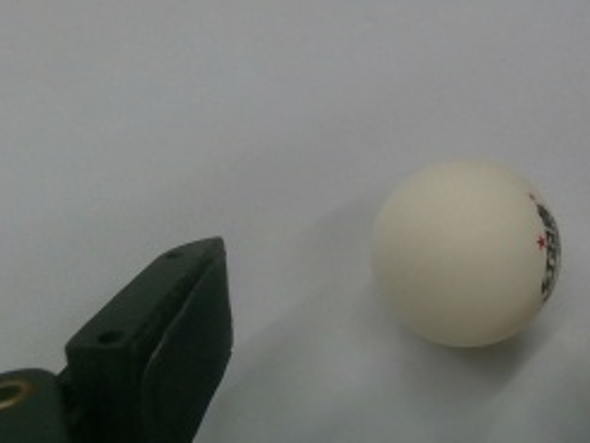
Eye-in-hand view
How wide is the ping-pong ball from the gripper's point of view? Give it in mm. Leave out the unit. Answer: 37
Please report the distance between the lens and the ping-pong ball. Give it in mm. Leave out the unit. Answer: 96
